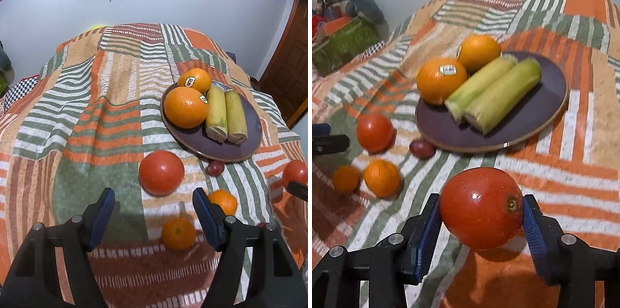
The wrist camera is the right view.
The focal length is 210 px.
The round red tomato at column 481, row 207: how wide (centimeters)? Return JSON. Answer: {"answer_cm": 4.4}
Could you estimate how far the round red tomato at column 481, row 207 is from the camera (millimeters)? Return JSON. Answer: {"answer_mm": 95}
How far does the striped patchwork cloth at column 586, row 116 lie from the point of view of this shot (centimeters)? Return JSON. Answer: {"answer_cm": 19.3}
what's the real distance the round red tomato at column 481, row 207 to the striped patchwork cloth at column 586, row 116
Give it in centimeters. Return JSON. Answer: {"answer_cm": 16.1}
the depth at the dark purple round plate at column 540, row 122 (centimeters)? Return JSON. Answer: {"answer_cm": 19.2}
